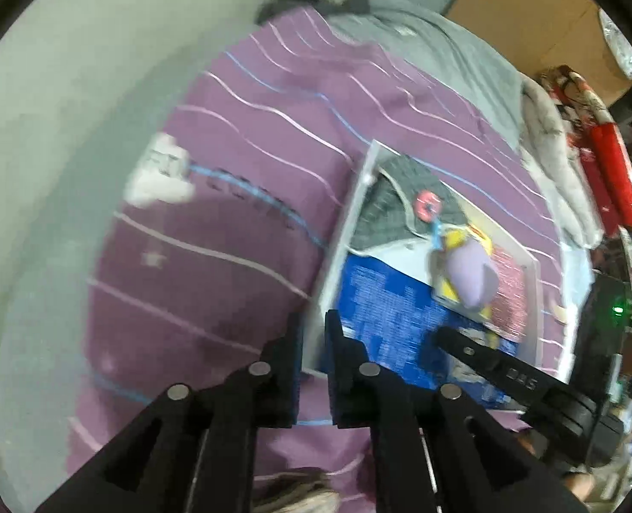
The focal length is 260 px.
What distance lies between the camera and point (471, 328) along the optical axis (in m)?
0.22

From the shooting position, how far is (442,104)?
28.3 centimetres

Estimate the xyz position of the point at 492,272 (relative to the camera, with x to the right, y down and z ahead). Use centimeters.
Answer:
(16.8, 1.6, 20.9)

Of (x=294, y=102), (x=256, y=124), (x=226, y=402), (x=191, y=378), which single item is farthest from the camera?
(x=294, y=102)

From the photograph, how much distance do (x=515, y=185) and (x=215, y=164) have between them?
0.39 meters

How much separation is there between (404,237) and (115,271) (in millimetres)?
194

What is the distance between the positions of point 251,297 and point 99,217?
156 millimetres

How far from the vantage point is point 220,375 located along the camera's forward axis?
0.12m

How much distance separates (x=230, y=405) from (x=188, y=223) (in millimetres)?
104

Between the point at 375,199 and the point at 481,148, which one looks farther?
the point at 481,148

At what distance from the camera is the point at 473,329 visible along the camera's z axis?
21.9 centimetres

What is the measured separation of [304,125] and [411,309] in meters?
0.17

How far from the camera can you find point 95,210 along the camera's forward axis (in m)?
0.16

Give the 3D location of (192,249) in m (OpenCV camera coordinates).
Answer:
(-0.066, -0.004, 0.131)

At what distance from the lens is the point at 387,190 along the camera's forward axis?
0.19 m

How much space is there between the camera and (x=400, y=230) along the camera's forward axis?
191mm

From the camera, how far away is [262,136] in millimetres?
172

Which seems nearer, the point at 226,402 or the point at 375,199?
the point at 226,402

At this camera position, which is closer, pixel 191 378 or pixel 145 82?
pixel 191 378

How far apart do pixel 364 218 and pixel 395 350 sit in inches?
4.10

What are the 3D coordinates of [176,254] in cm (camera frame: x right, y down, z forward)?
(-7.4, -0.1, 12.7)

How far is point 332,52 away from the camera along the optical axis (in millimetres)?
245

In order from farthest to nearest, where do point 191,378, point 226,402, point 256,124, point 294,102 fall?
point 294,102 > point 256,124 > point 191,378 > point 226,402
